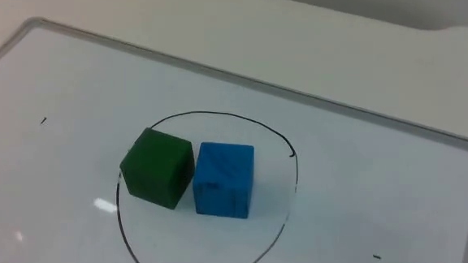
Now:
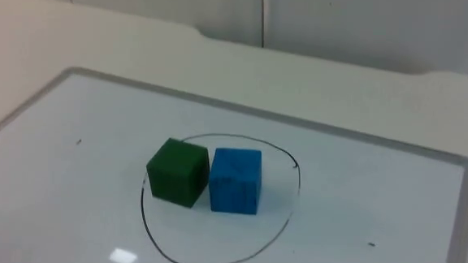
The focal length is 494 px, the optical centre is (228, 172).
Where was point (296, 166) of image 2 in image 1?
[293, 155]
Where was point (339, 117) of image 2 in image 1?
[342, 89]
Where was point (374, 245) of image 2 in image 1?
[378, 258]
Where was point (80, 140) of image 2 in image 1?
[45, 118]
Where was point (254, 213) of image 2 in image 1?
[245, 216]
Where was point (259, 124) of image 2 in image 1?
[251, 99]
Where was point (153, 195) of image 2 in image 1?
[130, 193]
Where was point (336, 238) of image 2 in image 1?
[337, 248]
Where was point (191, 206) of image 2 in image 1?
[174, 207]
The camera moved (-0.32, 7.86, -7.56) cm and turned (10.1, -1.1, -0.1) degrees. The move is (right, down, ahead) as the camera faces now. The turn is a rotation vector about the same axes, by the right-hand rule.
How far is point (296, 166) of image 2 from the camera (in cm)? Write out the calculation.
In image 1: (293, 155)
Lens distortion: small
Without the rotation = (293, 155) rotated by (-10.1, 1.1, 0.1) degrees = (303, 243)
Shift in y = 243 - 166 = 77 px
Pixels from centre = 243 - 172 = 71 px
Depth = (focal length × move down - pixels from centre × move ahead) / shift = (494 × 7.86 - 71 × (-7.56)) / 77 = (3882.84 - (-536.76)) / 77 = 4419.6 / 77 = 57.4 cm
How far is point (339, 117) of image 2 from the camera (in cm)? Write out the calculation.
In image 1: (342, 89)
Lens distortion: small
Without the rotation = (342, 89) rotated by (-10.1, 1.1, 0.1) degrees = (350, 177)
Shift in y = 177 - 117 = 60 px
Pixels from centre = 177 - 172 = 5 px
Depth = (focal length × move down - pixels from centre × move ahead) / shift = (494 × 7.86 - 5 × (-7.56)) / 60 = (3882.84 - (-37.8)) / 60 = 3920.64 / 60 = 65.3 cm
